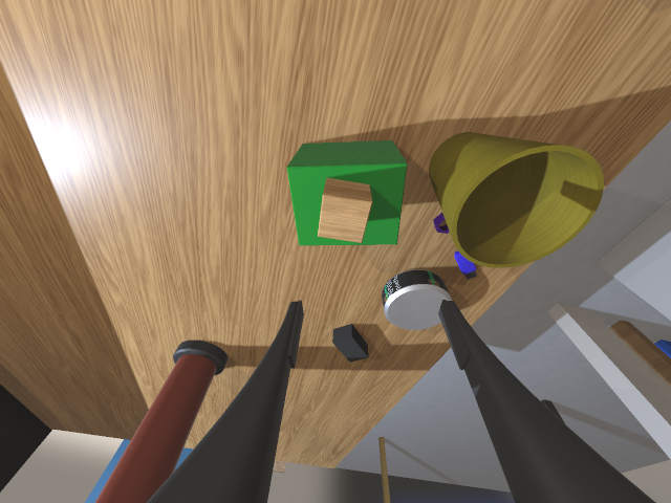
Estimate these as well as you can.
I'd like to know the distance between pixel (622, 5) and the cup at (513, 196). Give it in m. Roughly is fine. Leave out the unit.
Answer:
0.14
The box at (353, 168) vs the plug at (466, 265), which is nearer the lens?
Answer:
box
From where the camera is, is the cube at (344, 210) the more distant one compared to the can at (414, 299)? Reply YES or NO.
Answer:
NO
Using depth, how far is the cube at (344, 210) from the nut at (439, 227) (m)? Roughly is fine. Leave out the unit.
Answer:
0.16
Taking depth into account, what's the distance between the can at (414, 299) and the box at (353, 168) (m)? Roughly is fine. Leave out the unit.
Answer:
0.19
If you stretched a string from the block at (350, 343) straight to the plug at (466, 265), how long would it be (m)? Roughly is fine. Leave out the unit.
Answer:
0.20
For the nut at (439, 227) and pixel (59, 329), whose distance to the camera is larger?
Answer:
pixel (59, 329)
